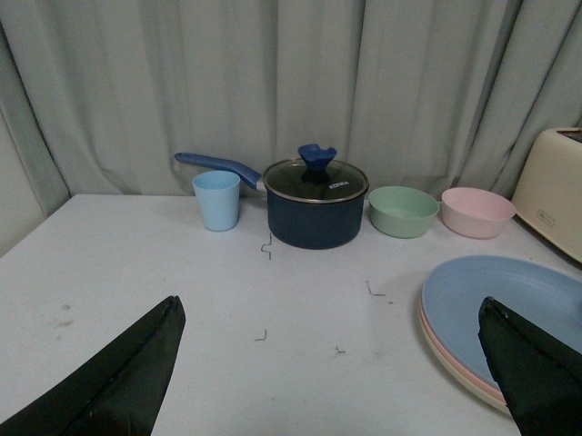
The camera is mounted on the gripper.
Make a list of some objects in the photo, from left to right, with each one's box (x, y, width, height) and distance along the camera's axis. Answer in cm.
gray curtain: [0, 0, 582, 196]; 60.6 cm
gray curtain: [0, 25, 69, 191]; 65.9 cm
dark blue saucepan: [175, 144, 194, 105]; 52.2 cm
blue cup: [193, 171, 47, 61]; 57.1 cm
glass pot lid: [263, 158, 105, 45]; 56.1 cm
green bowl: [368, 186, 71, 53]; 67.9 cm
blue plate: [422, 256, 160, 133]; 46.4 cm
pink bowl: [441, 187, 75, 52]; 67.9 cm
cream toaster: [512, 128, 70, 134]; 59.5 cm

